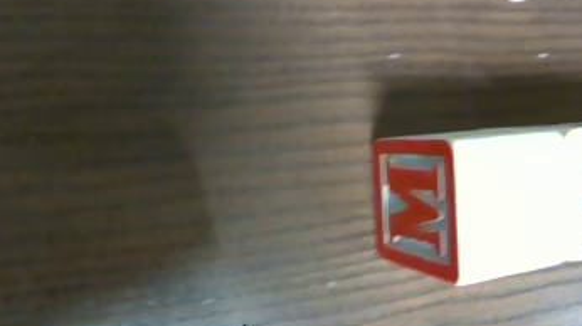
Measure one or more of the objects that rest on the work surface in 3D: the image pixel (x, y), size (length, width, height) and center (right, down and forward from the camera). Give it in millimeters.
- white letter block: [488, 204]; [30, 30, 30]; [38, 8, 128] mm

